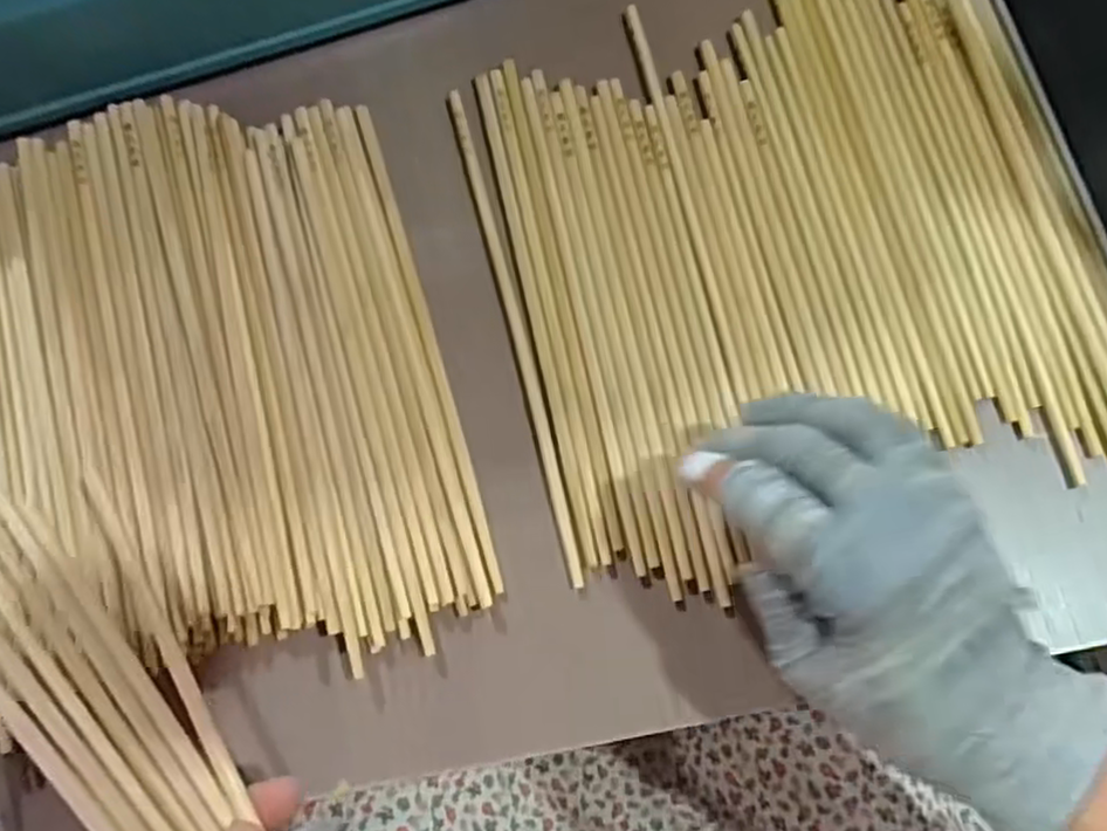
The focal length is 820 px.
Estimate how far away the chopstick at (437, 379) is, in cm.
36.2
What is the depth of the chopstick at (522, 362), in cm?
36.3
